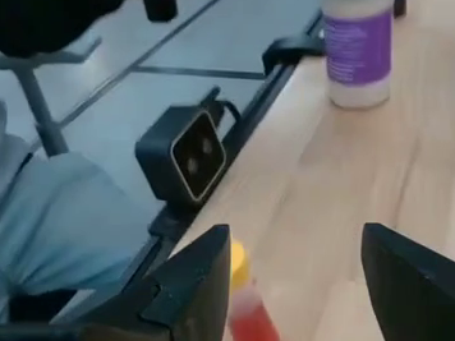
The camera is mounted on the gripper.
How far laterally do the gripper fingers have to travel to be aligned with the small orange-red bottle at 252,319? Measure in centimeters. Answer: 1.2 centimeters to the left
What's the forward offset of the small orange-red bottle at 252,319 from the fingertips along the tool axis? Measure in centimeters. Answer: 3.9 centimeters
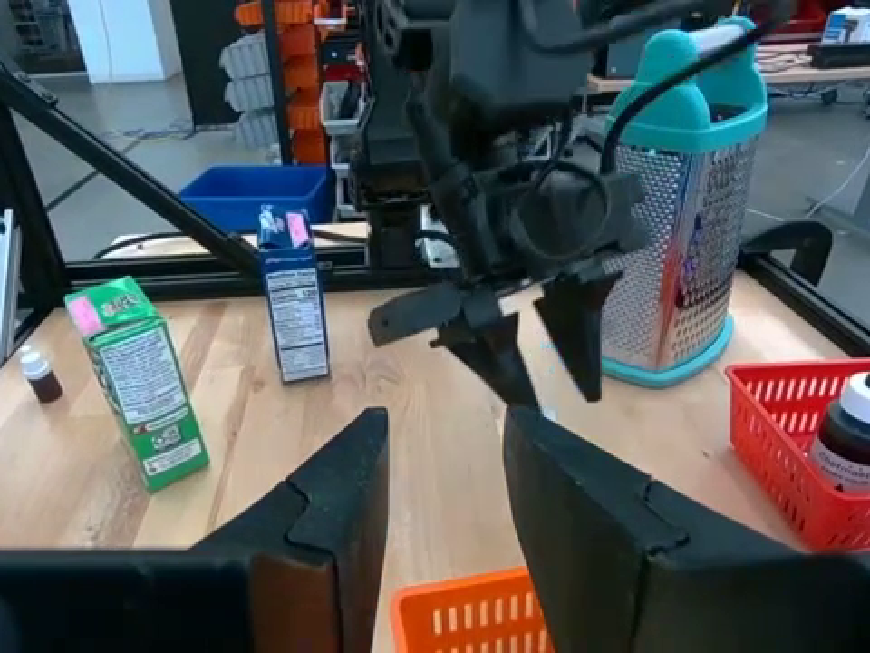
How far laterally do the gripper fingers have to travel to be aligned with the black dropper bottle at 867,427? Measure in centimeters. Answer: 22.7 centimeters to the right
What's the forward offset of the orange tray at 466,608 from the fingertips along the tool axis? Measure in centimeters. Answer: 9.9 centimeters
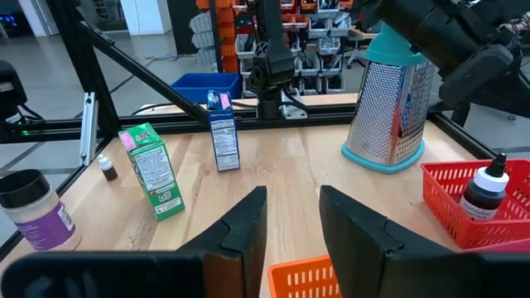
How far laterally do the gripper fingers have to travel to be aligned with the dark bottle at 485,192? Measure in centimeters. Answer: 22.7 centimeters to the right
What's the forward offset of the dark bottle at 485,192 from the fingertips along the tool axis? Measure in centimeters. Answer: 15.8 centimeters
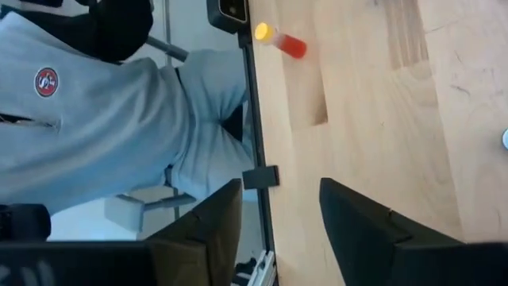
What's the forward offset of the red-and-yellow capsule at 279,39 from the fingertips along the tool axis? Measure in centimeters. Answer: 17.9 centimeters
